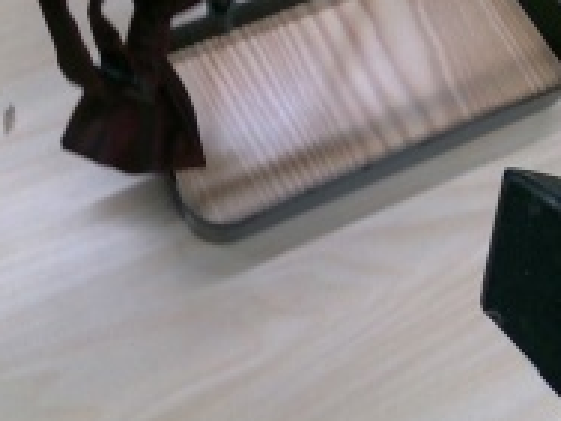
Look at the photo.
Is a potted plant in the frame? No.
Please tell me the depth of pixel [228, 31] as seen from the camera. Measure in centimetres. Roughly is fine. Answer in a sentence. Pixel [228, 31] sits 32 cm from the camera.
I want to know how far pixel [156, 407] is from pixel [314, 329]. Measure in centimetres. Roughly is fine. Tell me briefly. Straight-line distance, pixel [156, 407] to pixel [314, 329]: 8 cm.
